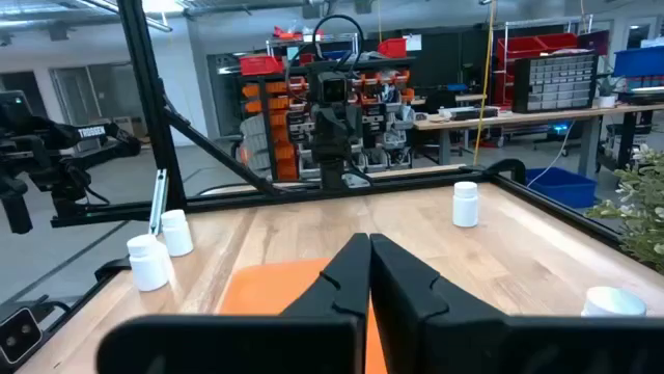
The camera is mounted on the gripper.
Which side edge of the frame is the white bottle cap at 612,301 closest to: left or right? right
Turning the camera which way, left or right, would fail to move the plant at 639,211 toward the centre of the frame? left
